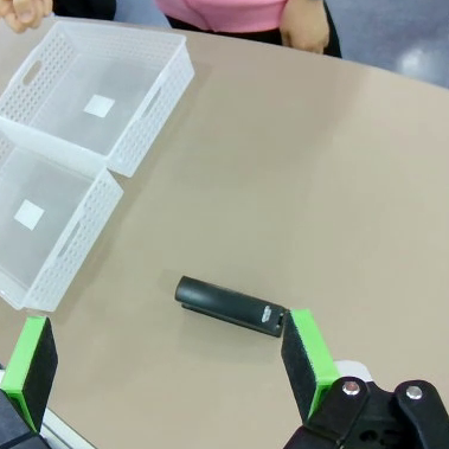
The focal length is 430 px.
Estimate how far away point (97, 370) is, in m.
0.497
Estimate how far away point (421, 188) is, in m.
0.431
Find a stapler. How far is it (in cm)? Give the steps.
Location: (226, 306)
Opposite edges: (225, 321), (234, 292)
Apparent size = √((234 - 225)² + (321 - 292)²) = 30 px
True size ≈ 3.2 cm
Depth = focal length · true size / apparent size = 430 · 3.2 / 30 = 45.9 cm
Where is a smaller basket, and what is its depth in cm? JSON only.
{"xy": [138, 134], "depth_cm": 56.7}
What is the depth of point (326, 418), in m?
0.083
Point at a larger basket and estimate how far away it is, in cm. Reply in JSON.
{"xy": [74, 254], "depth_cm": 54.3}
